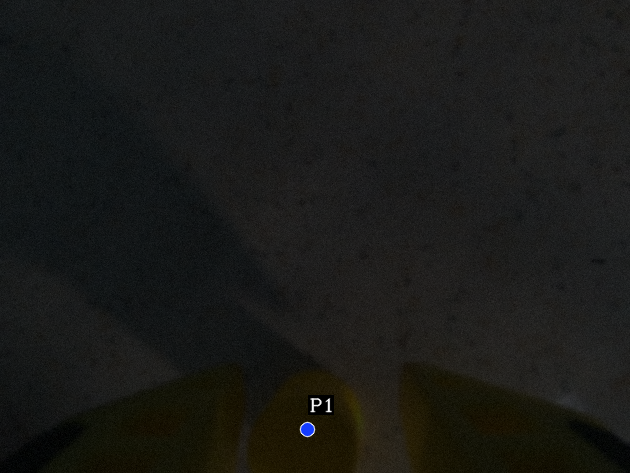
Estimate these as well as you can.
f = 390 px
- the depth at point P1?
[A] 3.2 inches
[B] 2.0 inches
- A
